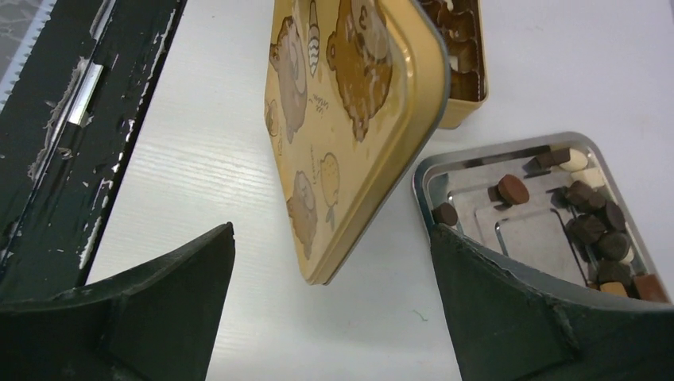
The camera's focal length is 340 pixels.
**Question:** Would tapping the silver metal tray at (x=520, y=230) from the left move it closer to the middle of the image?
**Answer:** no

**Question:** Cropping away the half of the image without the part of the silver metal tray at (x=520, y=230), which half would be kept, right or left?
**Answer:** right

